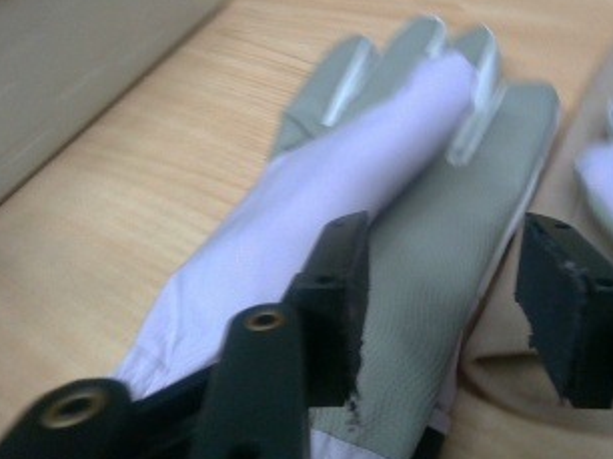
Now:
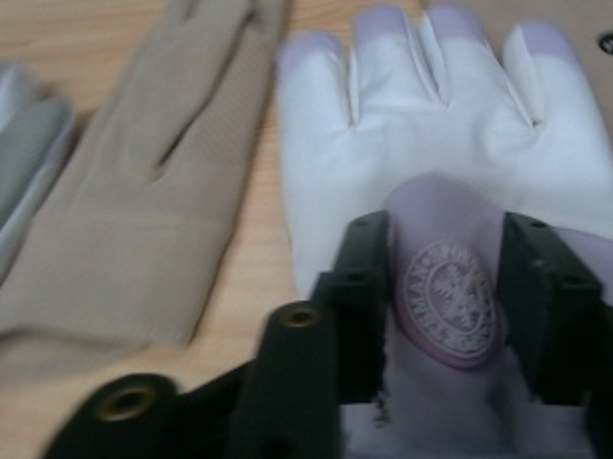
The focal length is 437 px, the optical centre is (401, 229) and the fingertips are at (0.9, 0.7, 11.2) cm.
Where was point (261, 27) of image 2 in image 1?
out of view
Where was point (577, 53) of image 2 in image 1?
out of view
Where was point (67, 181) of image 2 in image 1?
[563, 183]
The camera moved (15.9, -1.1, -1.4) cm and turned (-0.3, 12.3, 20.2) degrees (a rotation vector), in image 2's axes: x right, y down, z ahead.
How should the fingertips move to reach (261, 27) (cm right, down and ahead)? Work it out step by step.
In image 1: out of view, so can't triangulate
Estimated depth ≈ 21.0 cm
Right of the camera = (x - centre x) · depth / focal length = (261 - 401) · 21.0 / 437 = -6.7 cm
Down from the camera = (y - centre y) · depth / focal length = (27 - 229) · 21.0 / 437 = -9.7 cm
Offset = (right, down, depth) - fingertips = (-6.7, -9.7, 21.0) - (0.9, 0.7, 11.2) = (-7.6, -10.4, 9.8) cm
Between the fingers? no
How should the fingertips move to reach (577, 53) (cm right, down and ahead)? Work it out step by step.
In image 1: out of view, so can't triangulate
Estimated depth ≈ 17.3 cm
Right of the camera = (x - centre x) · depth / focal length = (577 - 401) · 17.3 / 437 = 7.0 cm
Down from the camera = (y - centre y) · depth / focal length = (53 - 229) · 17.3 / 437 = -7.0 cm
Offset = (right, down, depth) - fingertips = (7.0, -7.0, 17.3) - (0.9, 0.7, 11.2) = (6.1, -7.7, 6.1) cm
Between the fingers? no
